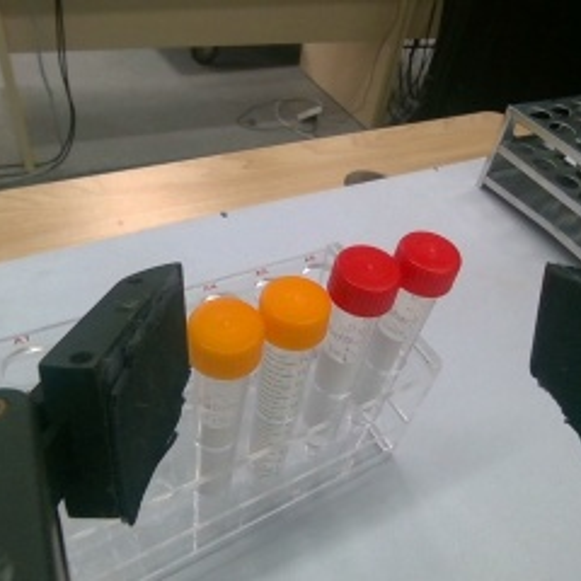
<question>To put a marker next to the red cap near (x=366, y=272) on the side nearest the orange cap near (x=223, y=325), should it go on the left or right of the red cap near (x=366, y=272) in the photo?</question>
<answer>left</answer>
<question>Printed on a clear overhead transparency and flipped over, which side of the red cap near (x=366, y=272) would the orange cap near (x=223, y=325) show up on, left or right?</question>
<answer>right</answer>
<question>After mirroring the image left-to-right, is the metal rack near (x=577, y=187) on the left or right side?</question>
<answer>left</answer>
